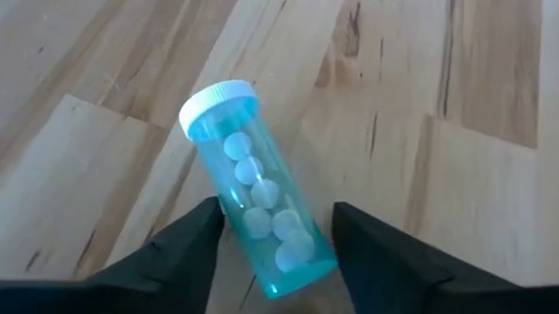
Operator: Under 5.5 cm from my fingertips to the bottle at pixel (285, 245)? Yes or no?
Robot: Yes.
